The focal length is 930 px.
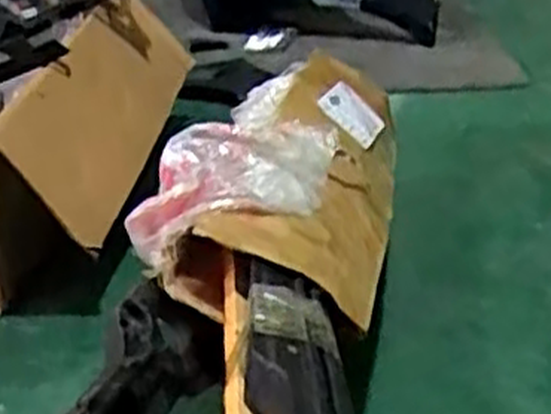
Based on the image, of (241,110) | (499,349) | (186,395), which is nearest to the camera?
(186,395)

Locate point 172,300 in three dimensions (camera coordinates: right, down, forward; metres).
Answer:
(-0.116, 0.104, 1.038)

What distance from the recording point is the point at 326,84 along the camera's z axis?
1.42 metres

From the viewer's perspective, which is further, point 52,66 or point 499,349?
point 52,66

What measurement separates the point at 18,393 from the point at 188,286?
13.61 inches

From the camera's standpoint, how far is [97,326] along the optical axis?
1.28m

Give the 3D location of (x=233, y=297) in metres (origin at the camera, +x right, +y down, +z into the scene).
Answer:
(-0.046, 0.098, 1.008)

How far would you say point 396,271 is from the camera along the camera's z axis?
1.34 metres

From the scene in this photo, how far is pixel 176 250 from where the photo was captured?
1.03 m

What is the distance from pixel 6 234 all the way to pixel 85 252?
121 mm

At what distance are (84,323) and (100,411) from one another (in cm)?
44.6

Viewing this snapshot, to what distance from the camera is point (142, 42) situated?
66.12 inches

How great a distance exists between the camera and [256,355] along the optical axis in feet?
2.61

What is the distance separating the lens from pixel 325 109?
4.419 feet

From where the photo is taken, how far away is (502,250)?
1.38 metres

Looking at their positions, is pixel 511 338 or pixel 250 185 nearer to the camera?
pixel 250 185

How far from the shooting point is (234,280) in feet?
3.35

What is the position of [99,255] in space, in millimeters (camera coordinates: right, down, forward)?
(-250, 69, 1317)

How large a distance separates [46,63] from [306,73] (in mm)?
402

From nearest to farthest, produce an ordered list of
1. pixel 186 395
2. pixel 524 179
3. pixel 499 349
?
pixel 186 395 < pixel 499 349 < pixel 524 179

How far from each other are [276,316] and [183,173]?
0.29 metres

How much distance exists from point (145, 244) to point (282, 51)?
1155mm
